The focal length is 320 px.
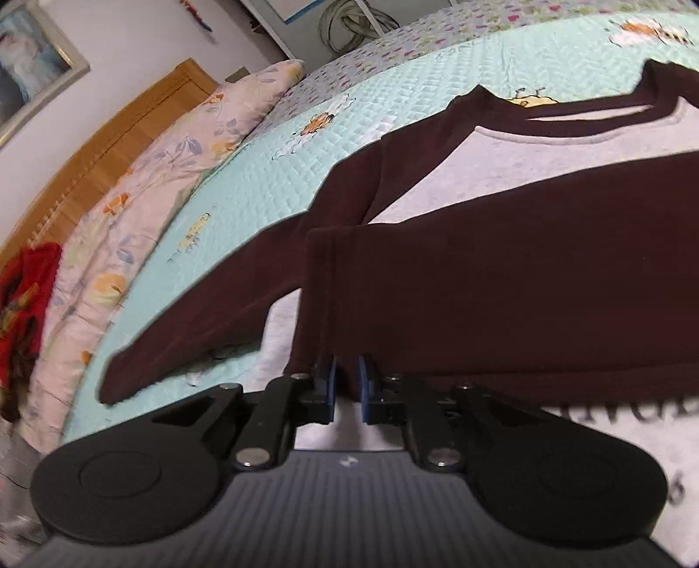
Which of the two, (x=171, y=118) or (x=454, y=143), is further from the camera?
(x=171, y=118)

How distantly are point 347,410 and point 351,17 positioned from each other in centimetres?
230.5

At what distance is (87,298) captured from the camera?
62.8cm

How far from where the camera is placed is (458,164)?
21.9 centimetres

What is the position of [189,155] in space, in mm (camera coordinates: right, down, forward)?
(-518, -419, 905)

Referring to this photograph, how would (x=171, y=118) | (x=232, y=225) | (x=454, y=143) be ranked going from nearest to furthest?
(x=454, y=143), (x=232, y=225), (x=171, y=118)

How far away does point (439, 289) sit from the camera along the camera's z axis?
140mm

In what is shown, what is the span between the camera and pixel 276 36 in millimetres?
1784

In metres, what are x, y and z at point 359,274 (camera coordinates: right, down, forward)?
(0.006, -0.006, 0.172)

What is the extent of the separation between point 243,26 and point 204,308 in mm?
2475

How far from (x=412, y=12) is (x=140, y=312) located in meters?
2.145

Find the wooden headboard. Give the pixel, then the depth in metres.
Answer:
[100,153], 0.999 metres

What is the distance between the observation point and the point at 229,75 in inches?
66.91

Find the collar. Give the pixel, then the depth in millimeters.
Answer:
(568,118), 177 millimeters

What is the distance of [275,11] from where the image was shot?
5.273 feet

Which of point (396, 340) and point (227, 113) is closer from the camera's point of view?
point (396, 340)

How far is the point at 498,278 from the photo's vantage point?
0.418 feet

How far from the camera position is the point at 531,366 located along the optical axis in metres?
0.103

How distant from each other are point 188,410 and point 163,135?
1405 mm
